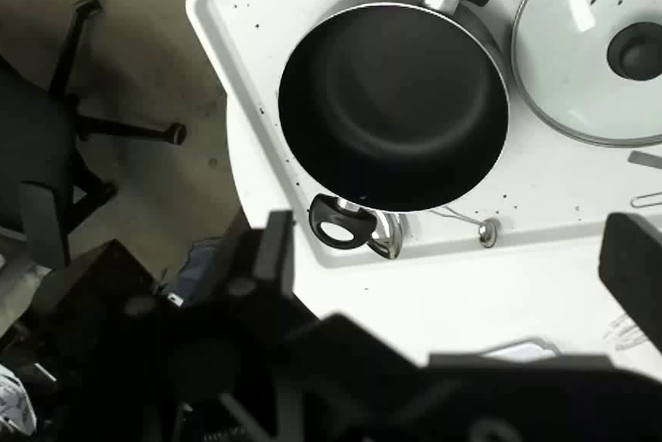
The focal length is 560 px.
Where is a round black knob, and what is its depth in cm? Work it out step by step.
Pixel: (643, 44)
Endpoints: (640, 22), (640, 80)
Size in pixels = 80 − 22 = 58 px
Physical size ≈ 5.6 cm
Depth = focal length × physical size / size in pixels = 560 × 5.6 / 58 = 54.1 cm
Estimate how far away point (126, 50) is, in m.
1.575
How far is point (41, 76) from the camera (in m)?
1.704
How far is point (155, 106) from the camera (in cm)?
166.3
